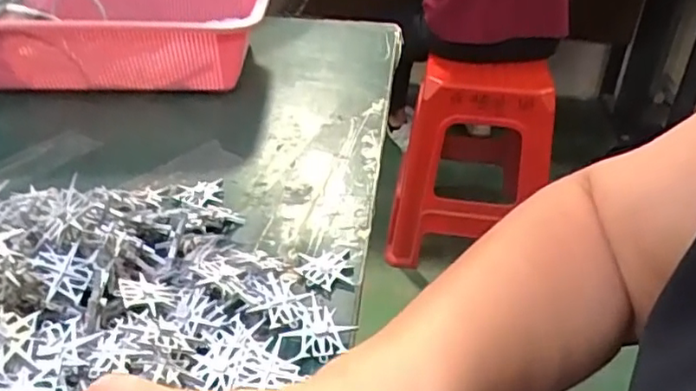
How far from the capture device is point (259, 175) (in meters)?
0.481

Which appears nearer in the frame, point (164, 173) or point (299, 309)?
point (299, 309)

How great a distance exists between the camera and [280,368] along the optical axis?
0.309 meters

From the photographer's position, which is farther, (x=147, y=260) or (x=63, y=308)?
(x=147, y=260)

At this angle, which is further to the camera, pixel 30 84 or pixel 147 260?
pixel 30 84

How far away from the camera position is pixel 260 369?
0.307 meters

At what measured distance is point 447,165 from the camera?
5.643ft

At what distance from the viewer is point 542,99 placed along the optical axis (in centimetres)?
134.4

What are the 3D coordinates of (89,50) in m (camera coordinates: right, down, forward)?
(-0.233, -0.131, 0.542)

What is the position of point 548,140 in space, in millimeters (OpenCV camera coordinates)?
(486, -134, 1455)

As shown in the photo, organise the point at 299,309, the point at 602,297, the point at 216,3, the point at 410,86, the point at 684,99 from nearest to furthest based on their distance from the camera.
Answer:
the point at 602,297 → the point at 299,309 → the point at 216,3 → the point at 684,99 → the point at 410,86

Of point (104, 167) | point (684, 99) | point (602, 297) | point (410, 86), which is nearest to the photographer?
point (602, 297)

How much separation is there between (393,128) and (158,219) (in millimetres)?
1526

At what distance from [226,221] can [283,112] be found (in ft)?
0.578

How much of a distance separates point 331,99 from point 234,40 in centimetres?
11.2

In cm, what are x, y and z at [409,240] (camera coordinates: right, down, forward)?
(15.1, 10.9, 149.1)

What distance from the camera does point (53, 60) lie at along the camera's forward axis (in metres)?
0.551

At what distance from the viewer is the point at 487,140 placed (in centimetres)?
168.2

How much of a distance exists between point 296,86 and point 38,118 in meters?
0.240

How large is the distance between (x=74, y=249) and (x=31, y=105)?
1.008ft

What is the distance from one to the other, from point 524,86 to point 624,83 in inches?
54.02

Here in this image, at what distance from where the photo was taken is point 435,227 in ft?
4.757

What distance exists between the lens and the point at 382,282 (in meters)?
1.429
